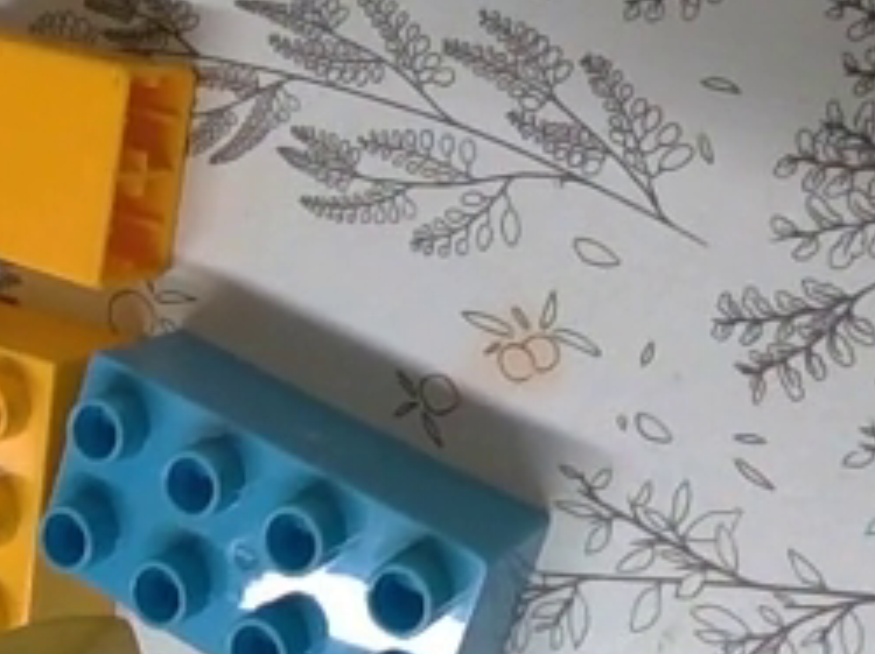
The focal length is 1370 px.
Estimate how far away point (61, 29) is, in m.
0.208
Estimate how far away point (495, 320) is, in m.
0.184
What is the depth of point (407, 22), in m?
0.187
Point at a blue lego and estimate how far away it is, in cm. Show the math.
Position in the image: (348, 571)
Edges: (69, 439), (498, 653)
Apparent span = √((498 − 69)² + (653 − 439)²) = 479 px
True span ≈ 6.3 cm
Depth = focal length × true span ÷ apparent span = 1370 × 6.3 ÷ 479 = 18.0 cm
